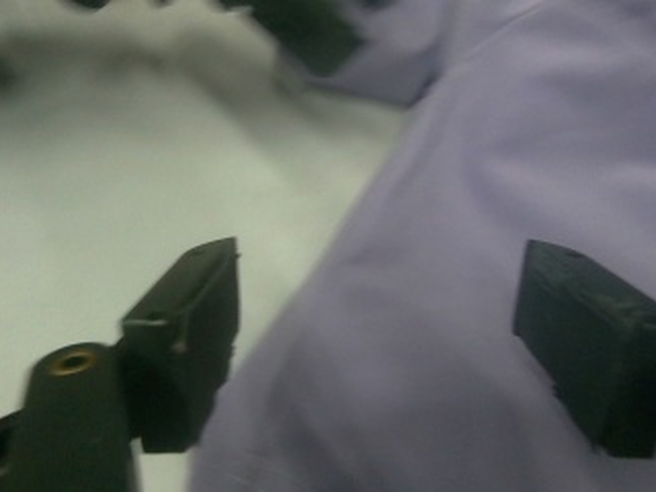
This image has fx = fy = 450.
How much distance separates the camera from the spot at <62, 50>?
26.4 centimetres.
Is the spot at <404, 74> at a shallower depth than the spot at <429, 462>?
No.
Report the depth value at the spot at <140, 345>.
6.6 centimetres.
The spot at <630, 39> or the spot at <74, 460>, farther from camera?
The spot at <630, 39>.
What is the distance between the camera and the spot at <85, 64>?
25.4 centimetres.
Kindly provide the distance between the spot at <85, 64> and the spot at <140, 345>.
24.8 centimetres.
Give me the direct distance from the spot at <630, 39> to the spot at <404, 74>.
13.4 centimetres.
